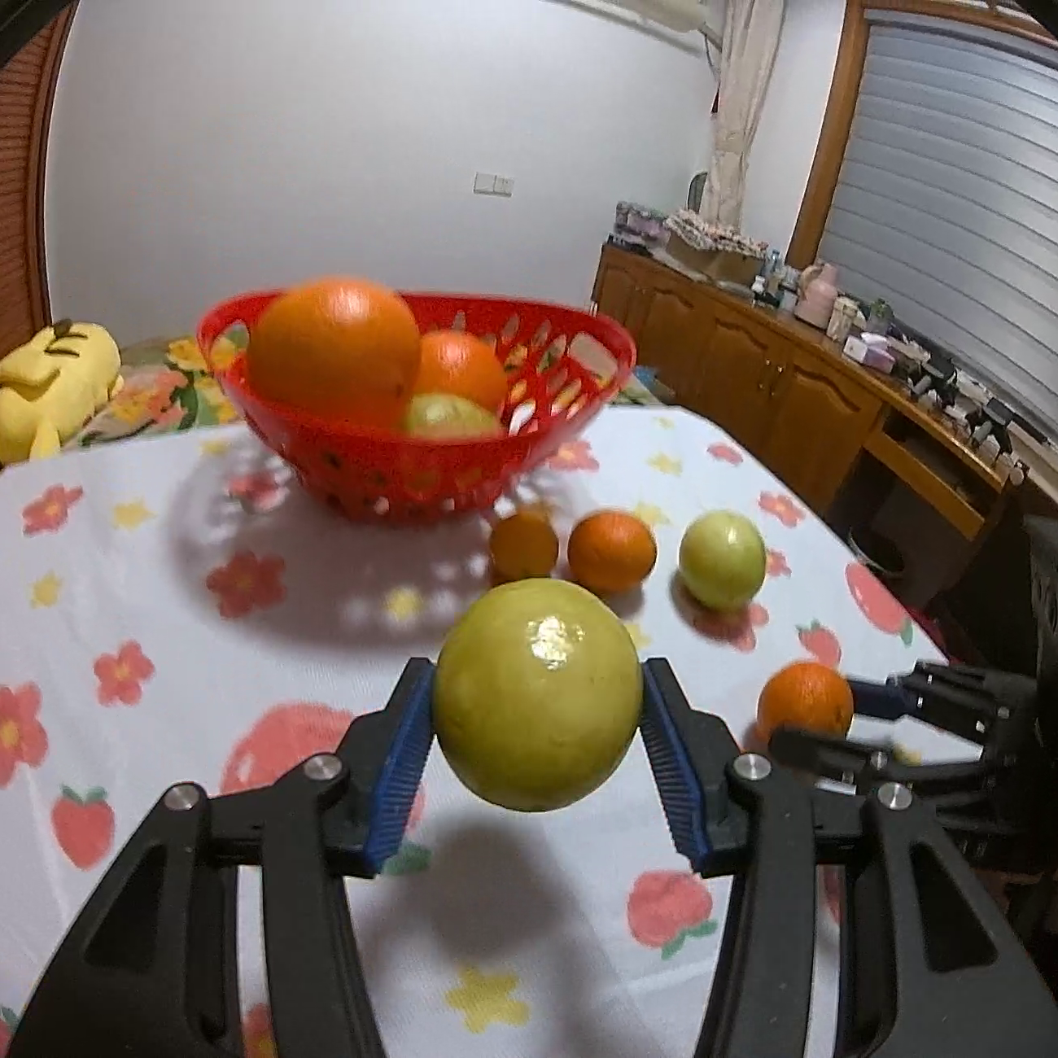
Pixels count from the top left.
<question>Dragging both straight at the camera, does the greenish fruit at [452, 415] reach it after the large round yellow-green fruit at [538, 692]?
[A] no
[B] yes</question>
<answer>B</answer>
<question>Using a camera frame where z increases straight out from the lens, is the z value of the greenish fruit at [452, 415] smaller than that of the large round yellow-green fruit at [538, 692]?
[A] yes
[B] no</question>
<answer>B</answer>
